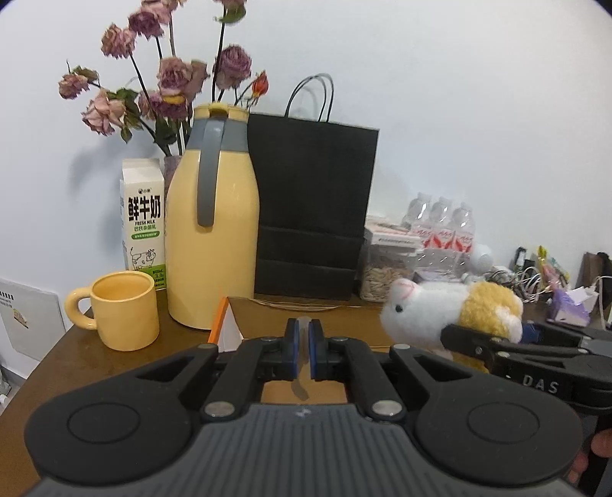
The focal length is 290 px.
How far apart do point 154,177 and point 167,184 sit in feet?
0.090

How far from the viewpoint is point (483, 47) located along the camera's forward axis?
489 mm

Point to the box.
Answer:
[306,314]

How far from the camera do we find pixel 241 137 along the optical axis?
1.157 ft

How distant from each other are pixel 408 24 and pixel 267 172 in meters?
0.507

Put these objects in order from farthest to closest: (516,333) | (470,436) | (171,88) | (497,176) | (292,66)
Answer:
(497,176)
(292,66)
(171,88)
(516,333)
(470,436)

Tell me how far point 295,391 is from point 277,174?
13.63 inches

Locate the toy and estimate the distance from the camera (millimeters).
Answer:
[420,314], 203 millimeters

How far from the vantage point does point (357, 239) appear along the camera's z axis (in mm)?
506

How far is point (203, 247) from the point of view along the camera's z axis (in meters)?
0.344

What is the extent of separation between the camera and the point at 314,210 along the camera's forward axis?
494mm

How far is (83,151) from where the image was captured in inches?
19.81

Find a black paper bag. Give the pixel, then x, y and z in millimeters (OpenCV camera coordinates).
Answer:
[314, 205], at (18, -86, 491)

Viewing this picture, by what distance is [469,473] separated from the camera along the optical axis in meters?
0.034

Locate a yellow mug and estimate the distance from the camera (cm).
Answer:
(126, 310), 28.9 cm

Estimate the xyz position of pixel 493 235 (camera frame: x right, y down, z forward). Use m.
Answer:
(0.526, -0.055, 0.663)

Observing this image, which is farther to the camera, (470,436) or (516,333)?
(516,333)

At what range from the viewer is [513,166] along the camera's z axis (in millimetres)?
601

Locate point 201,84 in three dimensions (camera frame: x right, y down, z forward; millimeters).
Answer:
(-151, -252, 347)

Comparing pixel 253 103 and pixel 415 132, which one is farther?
pixel 415 132

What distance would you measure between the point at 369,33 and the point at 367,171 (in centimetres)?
35.2
